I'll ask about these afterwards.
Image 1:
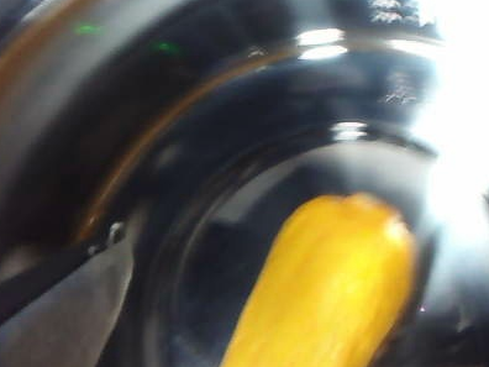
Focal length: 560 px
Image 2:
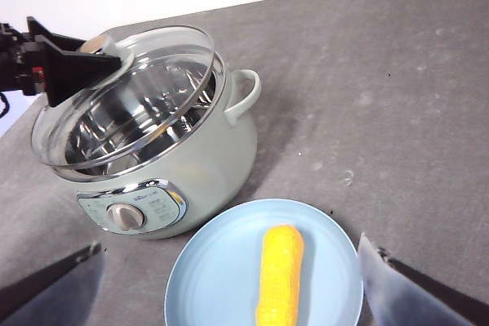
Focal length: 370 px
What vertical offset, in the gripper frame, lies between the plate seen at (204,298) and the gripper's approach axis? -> 18.5 cm down
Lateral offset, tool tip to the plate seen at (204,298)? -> 3.1 cm to the left
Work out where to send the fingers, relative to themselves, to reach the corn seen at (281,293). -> 4.3 cm to the right, 14.3 cm down and 15.9 cm forward
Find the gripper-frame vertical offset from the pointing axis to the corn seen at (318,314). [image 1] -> 2.9 cm down
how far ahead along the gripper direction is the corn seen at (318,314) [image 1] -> 0.9 cm
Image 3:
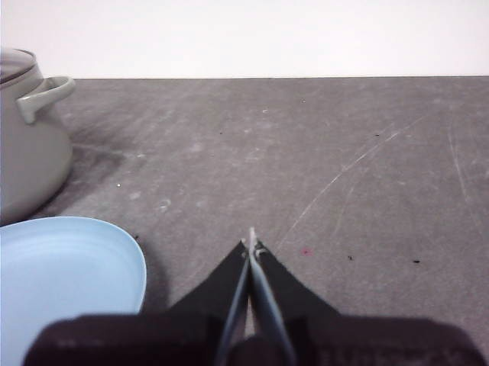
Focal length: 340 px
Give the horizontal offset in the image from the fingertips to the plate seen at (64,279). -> 15.1 cm to the left
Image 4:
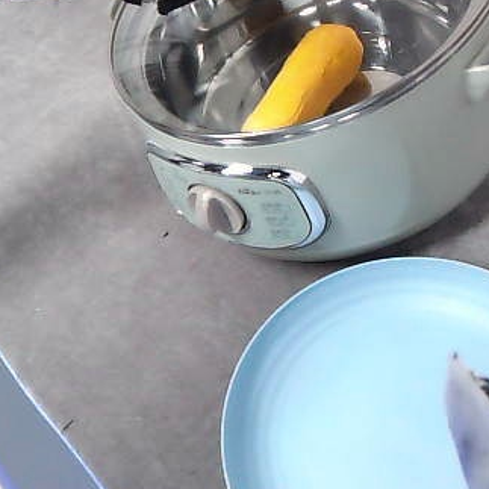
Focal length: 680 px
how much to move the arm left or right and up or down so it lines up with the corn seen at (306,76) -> 6.0 cm to the right and 2.1 cm up
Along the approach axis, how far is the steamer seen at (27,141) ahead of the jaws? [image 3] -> 20.4 cm
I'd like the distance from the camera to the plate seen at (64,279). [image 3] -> 28.1 cm
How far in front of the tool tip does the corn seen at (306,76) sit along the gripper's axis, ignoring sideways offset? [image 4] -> 34.6 cm
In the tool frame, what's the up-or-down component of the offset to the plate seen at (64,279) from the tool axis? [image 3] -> 10.3 cm down
